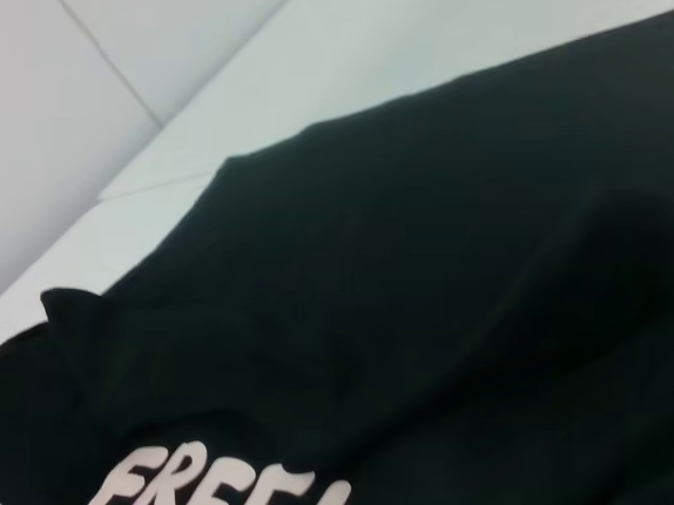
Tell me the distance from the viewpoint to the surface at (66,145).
Around 0.992 metres.
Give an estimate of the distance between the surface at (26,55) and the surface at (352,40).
Around 0.445 metres.
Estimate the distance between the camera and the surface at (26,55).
Around 0.955 metres.
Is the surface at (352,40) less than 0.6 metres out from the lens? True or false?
False.
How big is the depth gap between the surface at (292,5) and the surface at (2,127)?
Around 0.273 metres.
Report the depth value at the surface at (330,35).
Around 0.933 metres.
